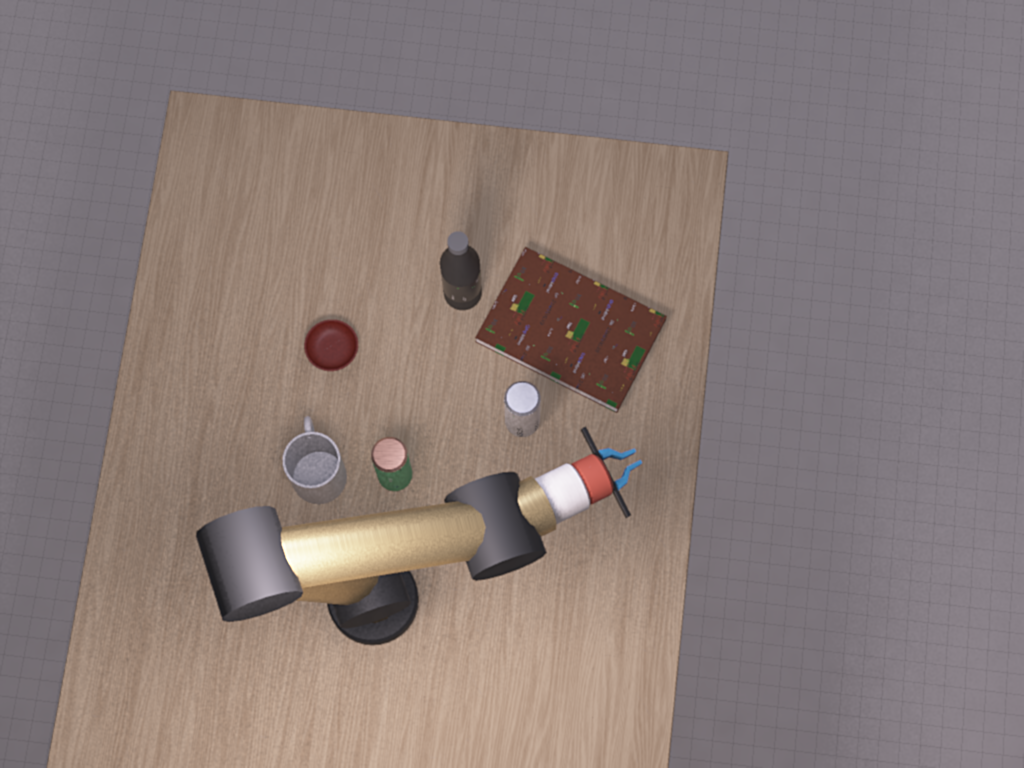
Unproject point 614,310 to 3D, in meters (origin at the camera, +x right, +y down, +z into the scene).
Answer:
(0.157, -0.113, 2.960)

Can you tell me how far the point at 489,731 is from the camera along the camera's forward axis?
110.63 inches

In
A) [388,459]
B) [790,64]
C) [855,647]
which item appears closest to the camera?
[388,459]

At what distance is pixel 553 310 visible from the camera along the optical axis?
2.96 m

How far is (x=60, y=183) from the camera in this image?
3.80m

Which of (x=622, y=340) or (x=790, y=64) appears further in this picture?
(x=790, y=64)

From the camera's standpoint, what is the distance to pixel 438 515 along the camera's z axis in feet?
8.01

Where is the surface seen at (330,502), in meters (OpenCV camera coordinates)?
(-0.273, 0.178, 2.904)

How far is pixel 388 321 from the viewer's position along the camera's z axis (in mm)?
2980

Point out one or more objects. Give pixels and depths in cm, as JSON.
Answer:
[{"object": "can", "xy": [522, 408], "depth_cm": 280.3}, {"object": "mug", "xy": [314, 466], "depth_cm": 291.5}]

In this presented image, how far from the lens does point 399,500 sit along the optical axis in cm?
290.4

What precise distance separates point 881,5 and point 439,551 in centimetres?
193.9

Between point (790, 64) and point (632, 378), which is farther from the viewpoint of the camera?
point (790, 64)

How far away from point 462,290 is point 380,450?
282 mm

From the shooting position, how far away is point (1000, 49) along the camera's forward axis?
386.0cm

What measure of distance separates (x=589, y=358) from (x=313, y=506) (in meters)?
0.47

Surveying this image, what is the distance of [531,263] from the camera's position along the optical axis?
298.1cm

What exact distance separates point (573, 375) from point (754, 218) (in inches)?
38.09
